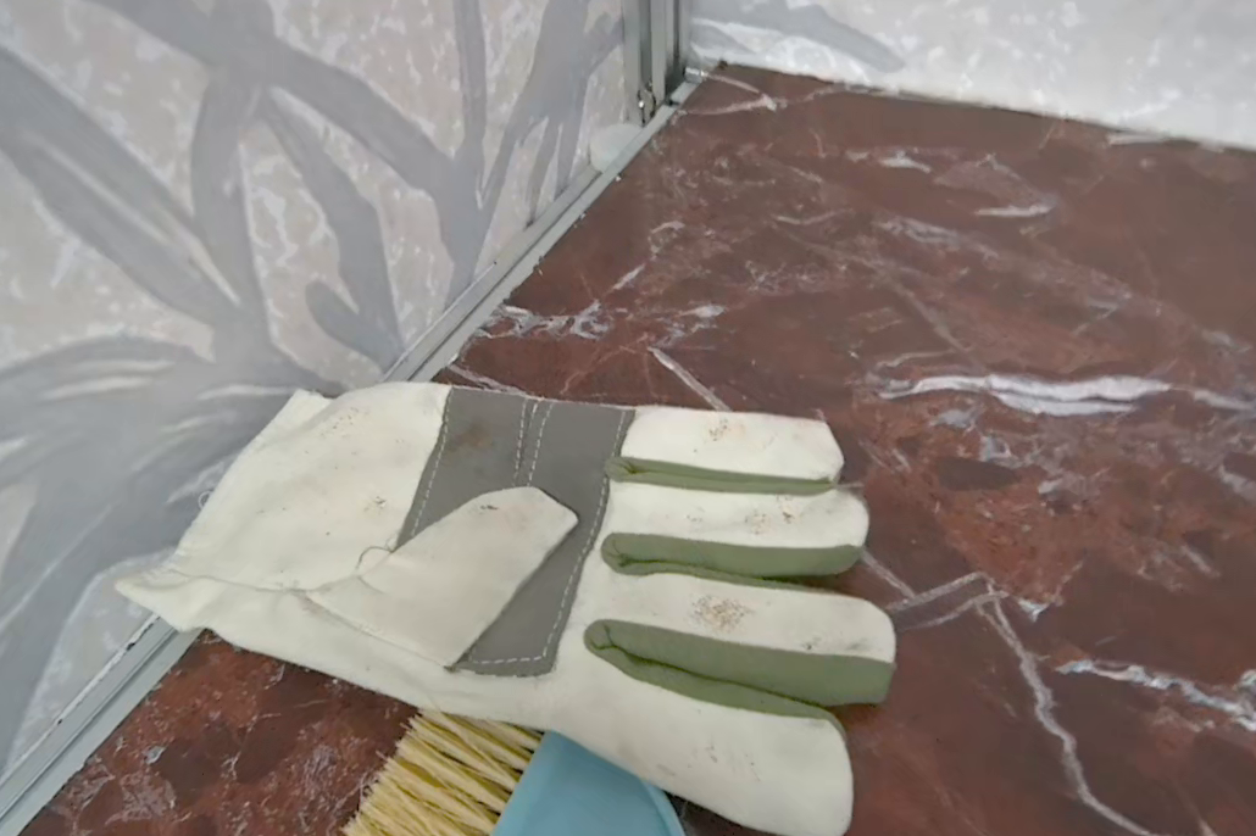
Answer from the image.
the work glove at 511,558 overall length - 25.4 cm
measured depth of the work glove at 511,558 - 27.8 cm
